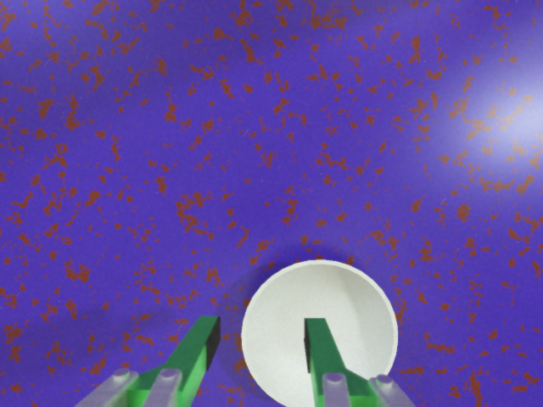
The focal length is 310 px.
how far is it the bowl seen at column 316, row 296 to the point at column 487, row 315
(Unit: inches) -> 5.4in
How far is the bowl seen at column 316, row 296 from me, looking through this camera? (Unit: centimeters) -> 24.4cm
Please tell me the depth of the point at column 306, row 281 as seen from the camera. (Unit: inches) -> 9.5in
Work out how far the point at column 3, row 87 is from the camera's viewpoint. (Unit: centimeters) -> 24.3cm
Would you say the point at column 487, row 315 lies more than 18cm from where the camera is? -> Yes
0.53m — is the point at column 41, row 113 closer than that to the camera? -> Yes
